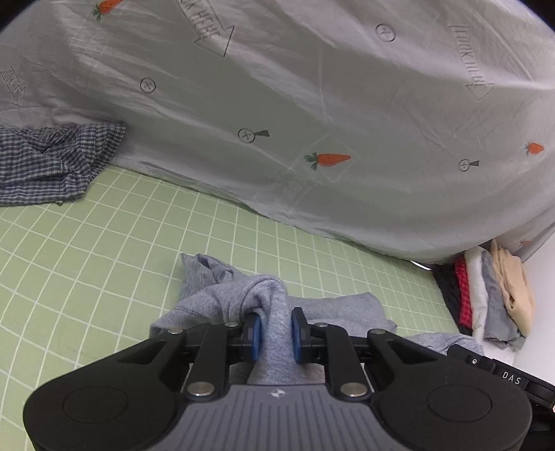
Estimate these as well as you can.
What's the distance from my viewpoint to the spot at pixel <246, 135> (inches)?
15.2
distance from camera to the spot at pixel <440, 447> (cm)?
3.4
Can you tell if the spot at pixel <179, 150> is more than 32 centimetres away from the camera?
yes
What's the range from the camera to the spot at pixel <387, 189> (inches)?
17.5
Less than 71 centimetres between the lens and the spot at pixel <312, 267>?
yes
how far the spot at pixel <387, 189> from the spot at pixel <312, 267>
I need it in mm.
206
